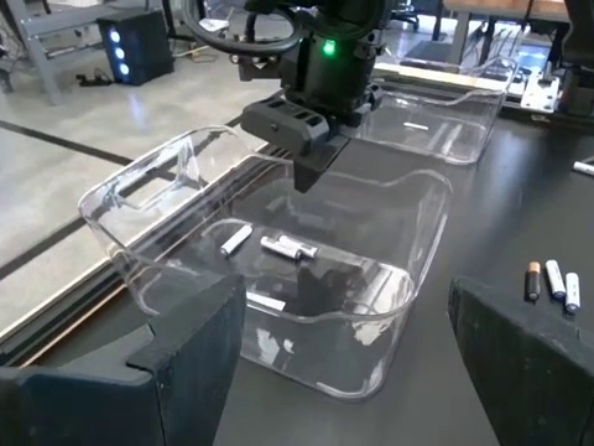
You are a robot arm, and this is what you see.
Estimate the camera's range to the spot at pixel [339, 359]. (in cm) about 30.5 cm
Roughly how much farther back than the spot at pixel [501, 264] is the spot at pixel [120, 119], in cm? about 248.0 cm
Of the spot at pixel [468, 94] and the spot at pixel [104, 337], which sits deeper in the scene? the spot at pixel [468, 94]
